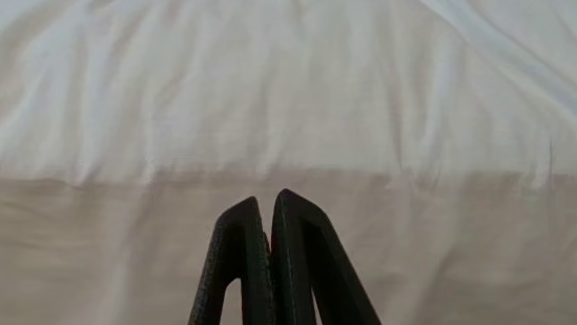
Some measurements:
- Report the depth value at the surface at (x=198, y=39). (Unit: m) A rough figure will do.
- 0.38 m.
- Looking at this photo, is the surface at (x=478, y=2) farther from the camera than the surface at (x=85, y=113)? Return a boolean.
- True
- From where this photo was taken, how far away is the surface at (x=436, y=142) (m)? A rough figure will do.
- 0.36 m.
